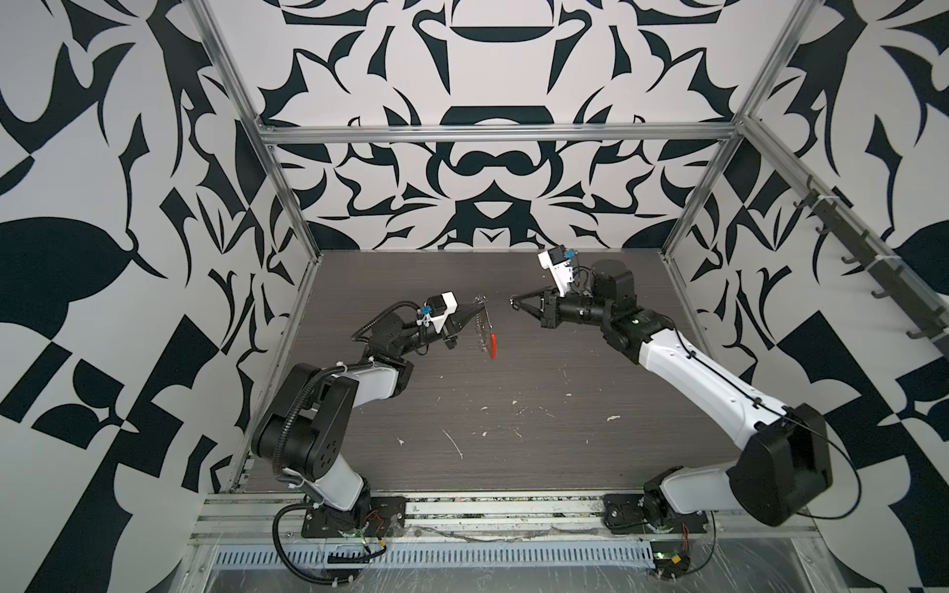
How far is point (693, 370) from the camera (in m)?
0.512
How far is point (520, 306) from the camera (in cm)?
74.9
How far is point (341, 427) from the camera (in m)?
0.499
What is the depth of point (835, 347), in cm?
69.6
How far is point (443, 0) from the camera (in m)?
0.757
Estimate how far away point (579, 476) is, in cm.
81.3
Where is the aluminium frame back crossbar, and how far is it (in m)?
(721, 134), 0.965 m
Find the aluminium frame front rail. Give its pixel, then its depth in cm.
(452, 518), 76.5 cm
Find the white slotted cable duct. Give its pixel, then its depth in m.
(551, 557), 0.714 m
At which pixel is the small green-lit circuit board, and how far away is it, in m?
(670, 557), 0.717 m
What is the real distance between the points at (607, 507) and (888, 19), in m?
0.994
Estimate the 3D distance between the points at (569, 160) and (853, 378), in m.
0.763
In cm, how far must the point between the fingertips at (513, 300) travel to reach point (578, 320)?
14.0
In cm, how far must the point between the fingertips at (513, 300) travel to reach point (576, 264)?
14.9
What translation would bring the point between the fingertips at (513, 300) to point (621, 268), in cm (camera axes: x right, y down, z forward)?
16.2, -5.8, -14.7
